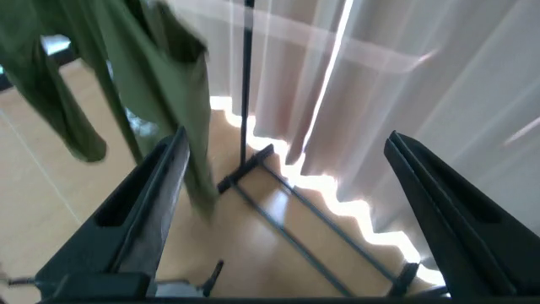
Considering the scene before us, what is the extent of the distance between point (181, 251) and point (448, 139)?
2.942 feet

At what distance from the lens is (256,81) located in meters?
1.005

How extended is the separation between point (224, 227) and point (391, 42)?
31.95 inches

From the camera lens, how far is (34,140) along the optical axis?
117.8 cm

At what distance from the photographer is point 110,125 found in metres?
1.247

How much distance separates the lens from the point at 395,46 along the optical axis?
58.7 cm

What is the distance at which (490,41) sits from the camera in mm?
473

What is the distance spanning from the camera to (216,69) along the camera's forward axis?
1.102 m

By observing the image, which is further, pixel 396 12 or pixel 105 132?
pixel 105 132

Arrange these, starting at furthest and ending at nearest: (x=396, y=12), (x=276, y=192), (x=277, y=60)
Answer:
(x=276, y=192), (x=277, y=60), (x=396, y=12)

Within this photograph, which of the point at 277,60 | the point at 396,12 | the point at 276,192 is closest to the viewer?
the point at 396,12

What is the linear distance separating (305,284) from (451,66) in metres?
0.783

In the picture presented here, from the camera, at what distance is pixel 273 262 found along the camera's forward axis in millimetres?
973

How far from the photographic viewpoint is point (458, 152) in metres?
0.648

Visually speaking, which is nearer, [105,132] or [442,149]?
[442,149]

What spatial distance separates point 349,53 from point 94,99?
1.243 meters

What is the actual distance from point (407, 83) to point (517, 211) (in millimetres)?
412

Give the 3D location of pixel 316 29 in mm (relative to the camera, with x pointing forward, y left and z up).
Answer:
(659, -116, 301)

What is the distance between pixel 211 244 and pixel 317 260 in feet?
1.279

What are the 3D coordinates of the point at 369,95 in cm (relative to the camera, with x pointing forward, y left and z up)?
(70.6, -26.2, 14.8)

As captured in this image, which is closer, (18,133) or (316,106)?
(316,106)

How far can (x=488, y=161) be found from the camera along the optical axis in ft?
2.016

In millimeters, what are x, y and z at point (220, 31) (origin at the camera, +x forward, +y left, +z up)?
(935, 166, 418)
